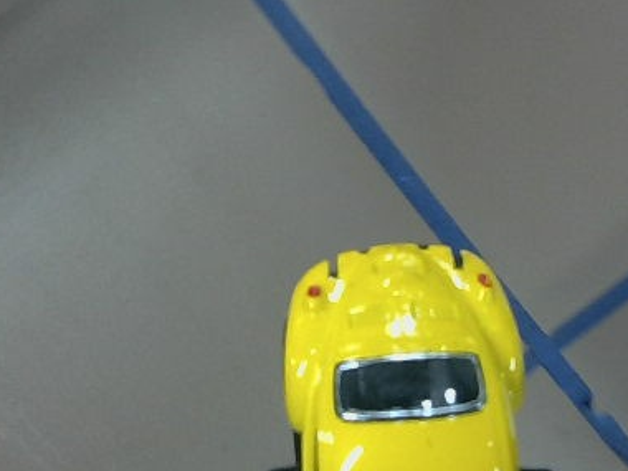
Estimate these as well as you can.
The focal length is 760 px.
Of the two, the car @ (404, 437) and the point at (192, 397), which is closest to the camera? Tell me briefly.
The car @ (404, 437) is nearer.
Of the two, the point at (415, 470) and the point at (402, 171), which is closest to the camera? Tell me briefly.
The point at (415, 470) is nearer.
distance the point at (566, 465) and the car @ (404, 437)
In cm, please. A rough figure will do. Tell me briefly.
Roughly 24 cm.
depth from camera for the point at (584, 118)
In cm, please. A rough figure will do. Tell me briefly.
Approximately 32 cm.
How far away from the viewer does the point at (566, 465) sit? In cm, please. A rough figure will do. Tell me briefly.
Approximately 34 cm.
